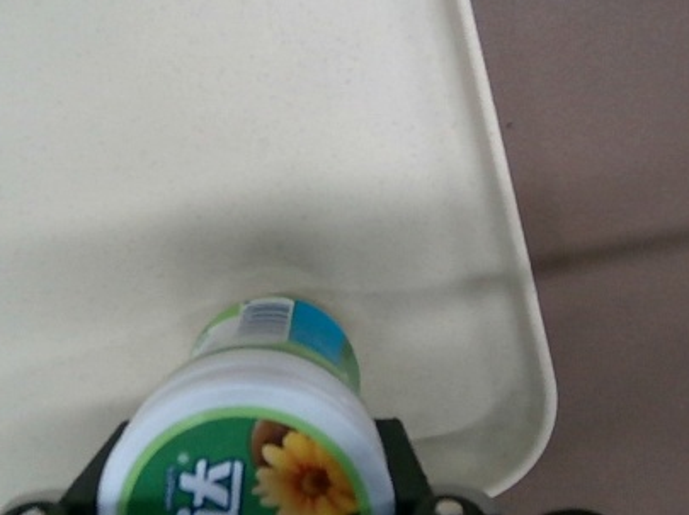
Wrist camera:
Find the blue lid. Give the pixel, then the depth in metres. No blue lid visible.
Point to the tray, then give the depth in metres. (62, 65), 0.19 m
